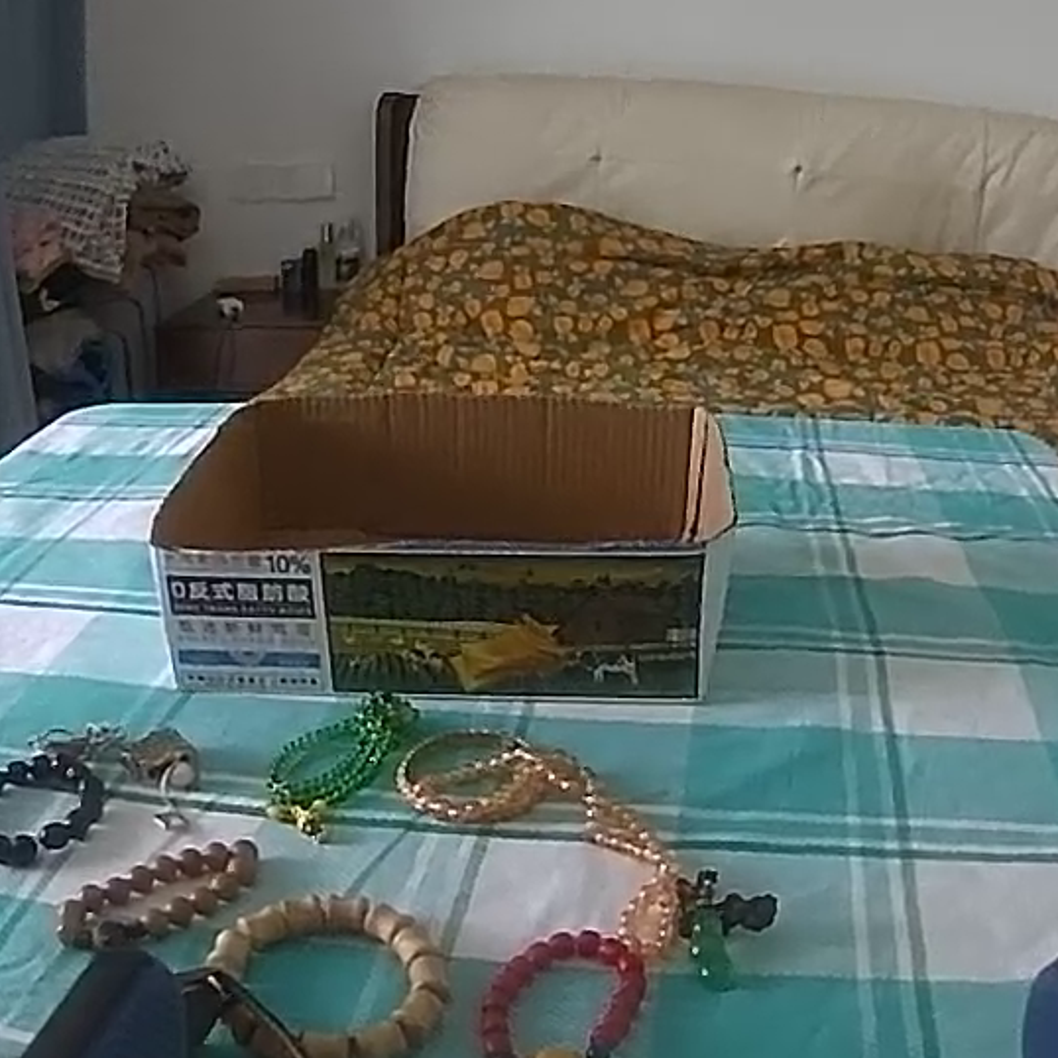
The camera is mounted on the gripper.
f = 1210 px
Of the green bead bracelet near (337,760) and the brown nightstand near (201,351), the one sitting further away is the brown nightstand.
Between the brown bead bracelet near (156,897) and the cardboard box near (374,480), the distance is 0.366 m.
